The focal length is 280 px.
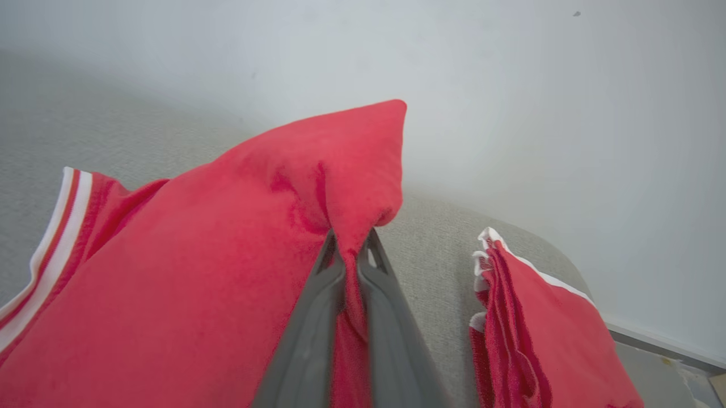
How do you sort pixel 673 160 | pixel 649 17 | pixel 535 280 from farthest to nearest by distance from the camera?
pixel 673 160 → pixel 649 17 → pixel 535 280

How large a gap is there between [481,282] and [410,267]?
6.0cm

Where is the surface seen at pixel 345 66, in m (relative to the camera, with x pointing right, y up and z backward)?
(-0.021, 0.187, -0.384)

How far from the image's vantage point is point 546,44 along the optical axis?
0.323 meters

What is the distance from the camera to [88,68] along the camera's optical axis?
0.460 m

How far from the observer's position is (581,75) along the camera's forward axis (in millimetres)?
337

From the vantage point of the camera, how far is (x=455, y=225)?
0.318 meters

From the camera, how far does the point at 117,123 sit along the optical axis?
0.261 metres

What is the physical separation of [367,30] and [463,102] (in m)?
0.160

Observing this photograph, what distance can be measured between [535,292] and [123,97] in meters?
0.440

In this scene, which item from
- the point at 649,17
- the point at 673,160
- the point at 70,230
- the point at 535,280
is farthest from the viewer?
the point at 673,160

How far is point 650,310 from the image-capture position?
0.611 meters

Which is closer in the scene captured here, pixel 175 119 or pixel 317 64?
pixel 175 119

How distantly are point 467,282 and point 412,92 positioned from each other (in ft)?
0.872

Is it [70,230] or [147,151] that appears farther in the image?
[147,151]

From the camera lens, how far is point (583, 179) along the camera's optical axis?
1.408 ft

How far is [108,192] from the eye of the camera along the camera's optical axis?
17.3 centimetres

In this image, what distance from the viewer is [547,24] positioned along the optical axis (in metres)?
0.310

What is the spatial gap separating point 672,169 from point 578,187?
0.414ft

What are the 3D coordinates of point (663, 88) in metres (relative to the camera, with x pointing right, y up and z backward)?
(0.378, 0.142, -0.327)

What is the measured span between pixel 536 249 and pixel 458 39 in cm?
27.8

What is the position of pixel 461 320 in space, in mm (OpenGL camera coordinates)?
(81, -96, -225)
